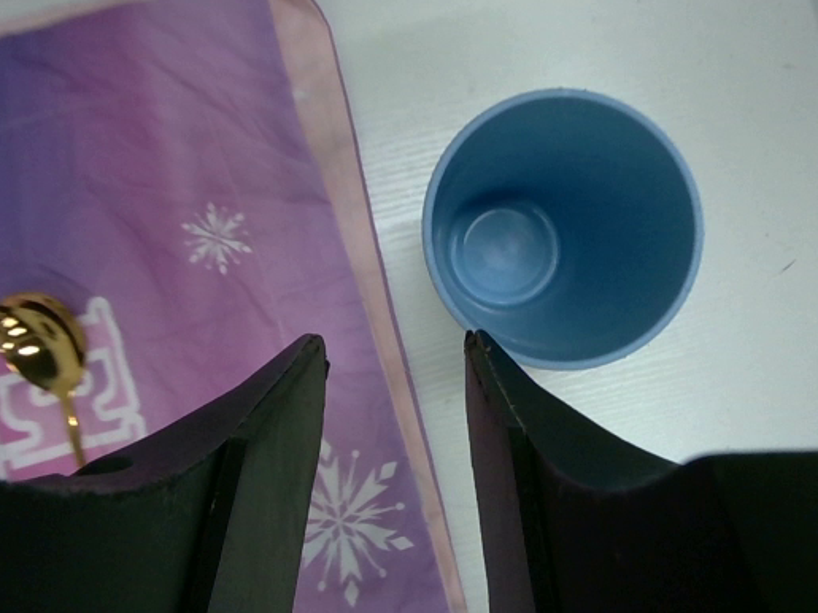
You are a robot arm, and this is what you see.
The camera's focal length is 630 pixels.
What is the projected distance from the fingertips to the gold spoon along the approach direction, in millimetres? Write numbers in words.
Eighty millimetres
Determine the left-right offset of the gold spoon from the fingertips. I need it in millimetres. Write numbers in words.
Left: one hundred seventy-two millimetres
